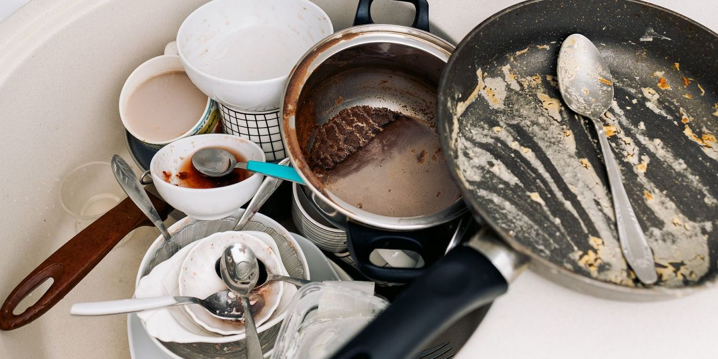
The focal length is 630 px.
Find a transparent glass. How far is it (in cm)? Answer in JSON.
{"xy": [91, 193], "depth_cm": 70.7}
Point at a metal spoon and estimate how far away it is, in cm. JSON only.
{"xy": [592, 104], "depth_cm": 52.4}
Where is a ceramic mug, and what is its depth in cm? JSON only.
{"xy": [156, 70], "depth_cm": 68.6}
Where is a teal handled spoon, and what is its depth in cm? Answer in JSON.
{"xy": [229, 163], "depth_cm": 60.3}
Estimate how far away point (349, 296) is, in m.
0.502
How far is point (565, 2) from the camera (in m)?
0.527
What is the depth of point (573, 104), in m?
0.526
